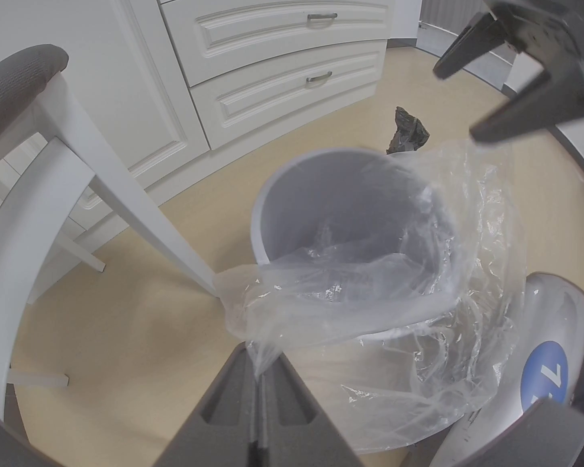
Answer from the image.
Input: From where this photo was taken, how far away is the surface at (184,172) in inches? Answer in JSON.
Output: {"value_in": 20.0}
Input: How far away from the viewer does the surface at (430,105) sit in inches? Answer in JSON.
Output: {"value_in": 33.1}
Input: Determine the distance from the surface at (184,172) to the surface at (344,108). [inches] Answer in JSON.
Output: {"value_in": 26.0}
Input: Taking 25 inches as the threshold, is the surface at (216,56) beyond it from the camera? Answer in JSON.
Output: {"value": false}
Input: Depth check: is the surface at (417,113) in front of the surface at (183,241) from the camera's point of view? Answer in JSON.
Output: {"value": false}
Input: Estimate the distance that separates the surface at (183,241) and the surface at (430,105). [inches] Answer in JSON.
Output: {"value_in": 47.1}
